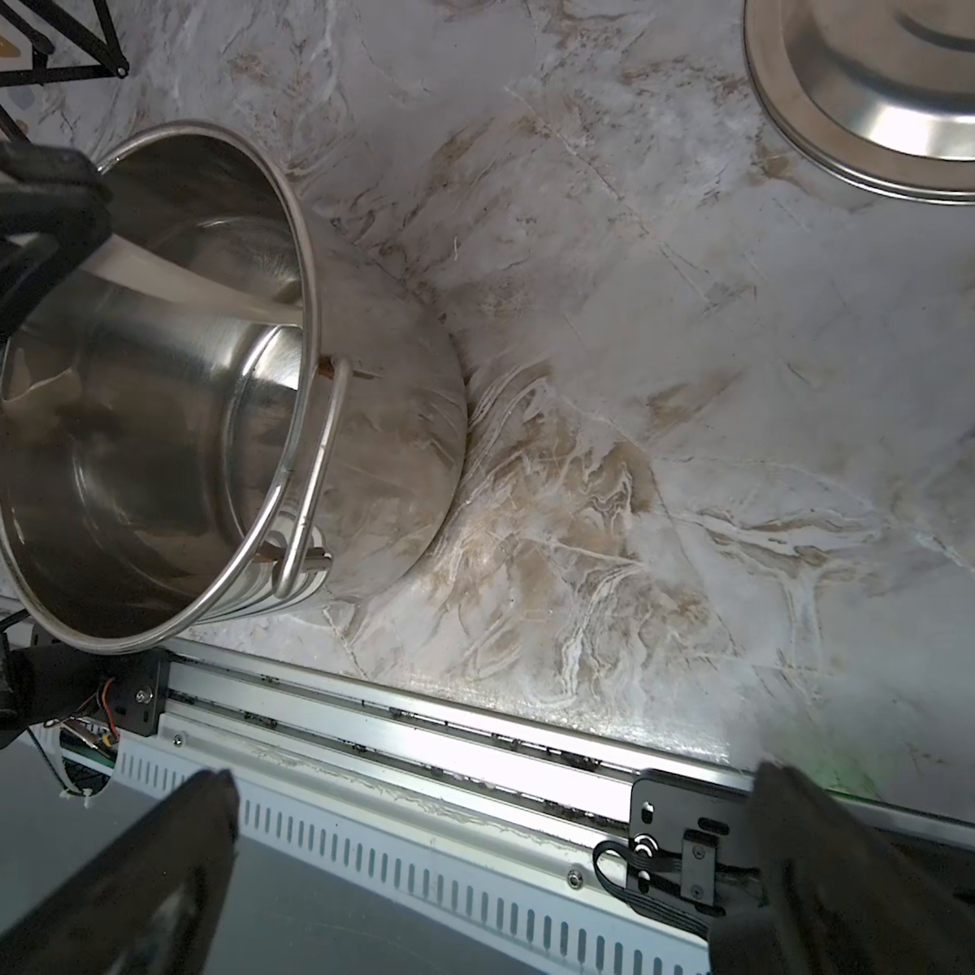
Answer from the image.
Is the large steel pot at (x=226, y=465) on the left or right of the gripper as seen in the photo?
Should be left.
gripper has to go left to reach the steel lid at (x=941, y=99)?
no
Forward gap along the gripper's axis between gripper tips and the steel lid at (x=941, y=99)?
Estimated 27.5 cm.
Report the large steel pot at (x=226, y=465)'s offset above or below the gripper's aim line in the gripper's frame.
The gripper should go 10.0 cm down.
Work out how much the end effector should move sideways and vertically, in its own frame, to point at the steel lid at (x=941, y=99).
Go 22.7 cm right and 12.9 cm up.
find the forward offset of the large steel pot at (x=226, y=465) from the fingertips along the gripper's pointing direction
Approx. 34.5 cm.
